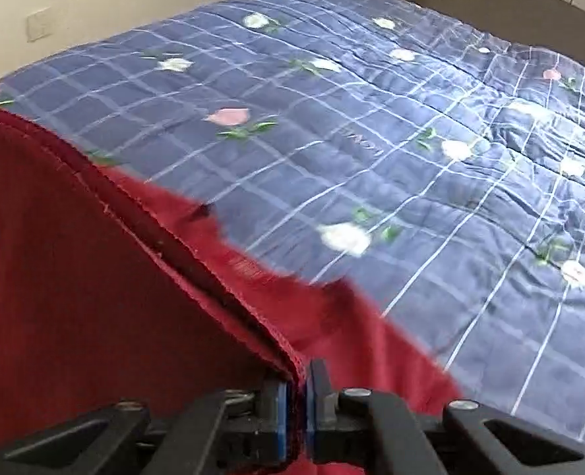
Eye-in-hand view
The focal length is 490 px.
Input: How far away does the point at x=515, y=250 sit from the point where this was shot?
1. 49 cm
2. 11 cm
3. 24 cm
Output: 1
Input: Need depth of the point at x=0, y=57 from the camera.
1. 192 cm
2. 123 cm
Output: 2
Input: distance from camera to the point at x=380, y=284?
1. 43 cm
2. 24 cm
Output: 1
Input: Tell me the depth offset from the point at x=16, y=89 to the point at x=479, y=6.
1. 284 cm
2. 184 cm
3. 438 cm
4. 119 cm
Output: 4
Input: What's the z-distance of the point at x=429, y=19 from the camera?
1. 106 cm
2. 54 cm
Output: 1
